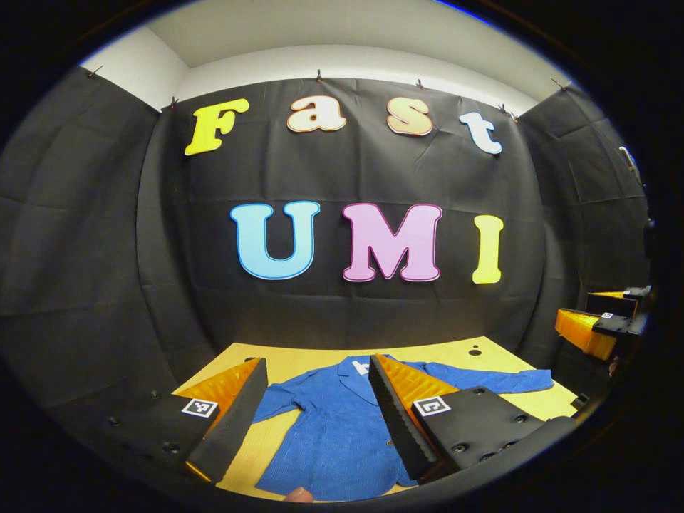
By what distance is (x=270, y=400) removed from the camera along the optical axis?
18.83 inches

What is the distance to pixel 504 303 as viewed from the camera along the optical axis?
83.1 centimetres

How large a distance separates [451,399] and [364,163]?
2.806 feet

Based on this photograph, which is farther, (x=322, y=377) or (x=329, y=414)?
(x=322, y=377)

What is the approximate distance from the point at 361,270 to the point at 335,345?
36.6cm

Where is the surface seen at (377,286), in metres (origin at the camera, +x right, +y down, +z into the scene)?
(0.136, 0.127, 0.838)

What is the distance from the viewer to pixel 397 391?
0.307 feet

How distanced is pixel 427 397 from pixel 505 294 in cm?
103.5

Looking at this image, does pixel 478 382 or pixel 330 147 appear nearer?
pixel 478 382

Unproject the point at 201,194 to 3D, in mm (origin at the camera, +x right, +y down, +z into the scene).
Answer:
(-566, -299, 777)

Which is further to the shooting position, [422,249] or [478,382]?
[422,249]

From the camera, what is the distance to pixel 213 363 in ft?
2.179

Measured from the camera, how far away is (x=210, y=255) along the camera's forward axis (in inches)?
31.75

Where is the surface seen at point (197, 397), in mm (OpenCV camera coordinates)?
(-66, 76, 72)

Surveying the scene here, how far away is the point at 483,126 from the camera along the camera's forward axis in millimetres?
735

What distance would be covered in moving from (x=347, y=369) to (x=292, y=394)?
0.767 feet

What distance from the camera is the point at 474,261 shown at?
0.817 meters

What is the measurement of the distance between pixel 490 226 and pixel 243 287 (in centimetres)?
105.3

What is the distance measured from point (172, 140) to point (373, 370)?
1252 millimetres

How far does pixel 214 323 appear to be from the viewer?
84.2 cm

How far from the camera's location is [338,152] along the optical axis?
0.792m
